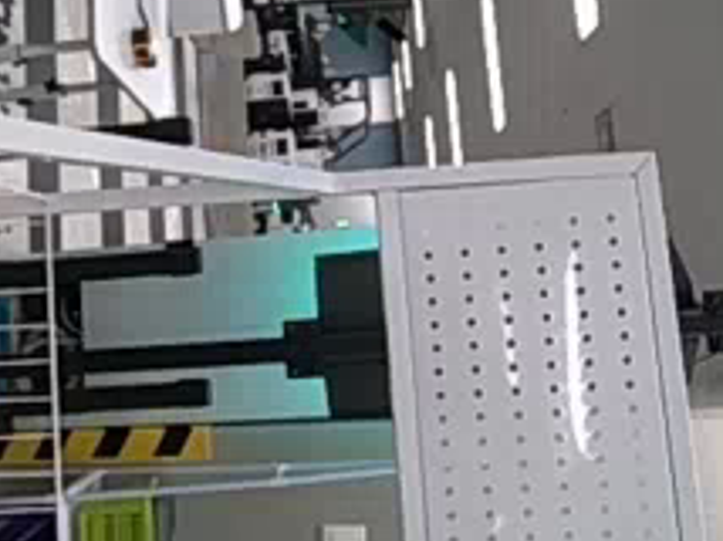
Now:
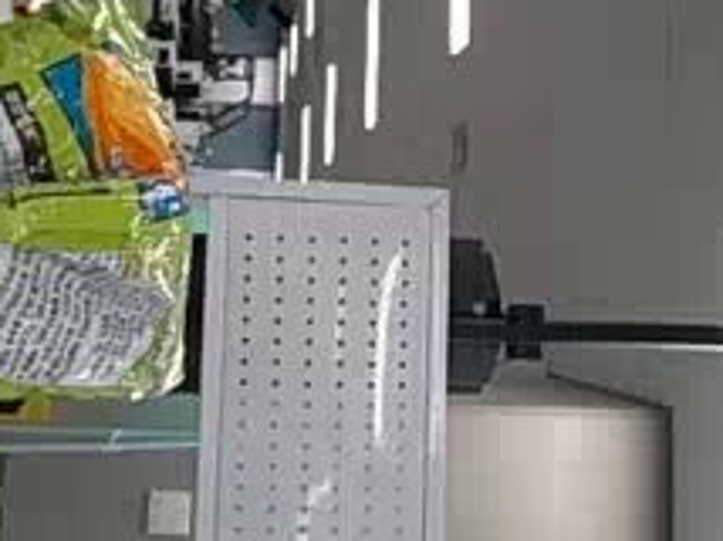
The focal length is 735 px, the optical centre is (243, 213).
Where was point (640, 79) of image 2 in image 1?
out of view
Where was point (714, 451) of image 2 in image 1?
out of view
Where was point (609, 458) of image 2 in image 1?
out of view
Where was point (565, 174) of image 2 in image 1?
out of view
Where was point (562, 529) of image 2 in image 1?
out of view
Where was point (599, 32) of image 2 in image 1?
out of view
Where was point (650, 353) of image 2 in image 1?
out of view
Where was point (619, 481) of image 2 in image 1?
out of view
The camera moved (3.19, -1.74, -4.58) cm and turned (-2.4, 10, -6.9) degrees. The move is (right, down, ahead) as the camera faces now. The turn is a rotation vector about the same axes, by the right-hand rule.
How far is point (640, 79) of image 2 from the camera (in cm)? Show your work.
Same point in image 1: out of view, so can't triangulate
Estimated depth ≈ 257.2 cm
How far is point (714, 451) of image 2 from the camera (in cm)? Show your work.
Same point in image 1: out of view, so can't triangulate
Estimated depth ≈ 208.0 cm
